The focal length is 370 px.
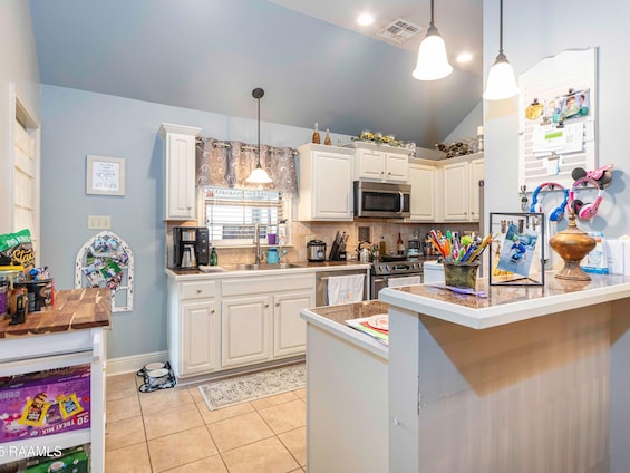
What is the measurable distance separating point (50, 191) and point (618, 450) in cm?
394

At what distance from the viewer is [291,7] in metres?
2.95

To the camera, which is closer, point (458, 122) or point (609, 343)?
point (609, 343)

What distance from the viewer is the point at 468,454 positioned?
1089 mm

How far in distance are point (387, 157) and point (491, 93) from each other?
2561 mm

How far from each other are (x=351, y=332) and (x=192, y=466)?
4.67 feet

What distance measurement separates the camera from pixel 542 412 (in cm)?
128

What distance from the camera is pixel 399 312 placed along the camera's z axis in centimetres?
100

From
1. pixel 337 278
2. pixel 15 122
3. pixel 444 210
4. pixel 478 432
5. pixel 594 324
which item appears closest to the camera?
pixel 478 432

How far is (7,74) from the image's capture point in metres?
2.06

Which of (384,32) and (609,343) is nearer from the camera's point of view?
(609,343)

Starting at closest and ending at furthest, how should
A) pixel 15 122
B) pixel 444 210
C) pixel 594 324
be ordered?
1. pixel 594 324
2. pixel 15 122
3. pixel 444 210

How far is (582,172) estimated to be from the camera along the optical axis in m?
1.52

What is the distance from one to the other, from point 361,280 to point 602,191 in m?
2.37

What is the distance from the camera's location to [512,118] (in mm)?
1834

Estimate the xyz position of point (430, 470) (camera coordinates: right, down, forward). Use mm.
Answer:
(318, 641, 1002)

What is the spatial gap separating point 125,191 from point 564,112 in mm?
3256

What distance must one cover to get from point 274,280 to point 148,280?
3.83 feet

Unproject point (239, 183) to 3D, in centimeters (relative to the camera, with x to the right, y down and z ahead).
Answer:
(-76, -53, 371)

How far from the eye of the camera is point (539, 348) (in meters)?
1.26

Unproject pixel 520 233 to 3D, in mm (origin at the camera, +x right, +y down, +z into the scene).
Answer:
(641, -9, 1137)

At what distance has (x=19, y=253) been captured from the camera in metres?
1.90
